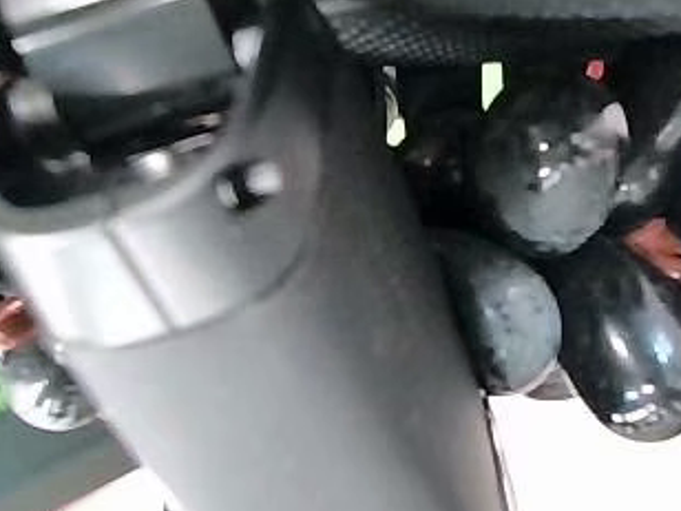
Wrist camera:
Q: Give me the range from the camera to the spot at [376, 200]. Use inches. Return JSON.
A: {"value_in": 2.8}
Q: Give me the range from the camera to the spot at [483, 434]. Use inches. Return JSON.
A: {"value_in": 3.4}
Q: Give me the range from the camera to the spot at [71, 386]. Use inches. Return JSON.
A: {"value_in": 4.6}
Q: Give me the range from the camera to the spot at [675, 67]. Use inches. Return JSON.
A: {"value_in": 3.2}
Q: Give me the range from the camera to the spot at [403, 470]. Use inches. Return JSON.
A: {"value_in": 3.0}
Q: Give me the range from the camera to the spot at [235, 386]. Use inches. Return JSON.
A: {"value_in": 2.6}
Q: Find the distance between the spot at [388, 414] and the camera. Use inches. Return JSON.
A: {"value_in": 2.9}
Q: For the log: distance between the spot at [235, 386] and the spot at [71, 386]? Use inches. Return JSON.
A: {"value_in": 2.4}
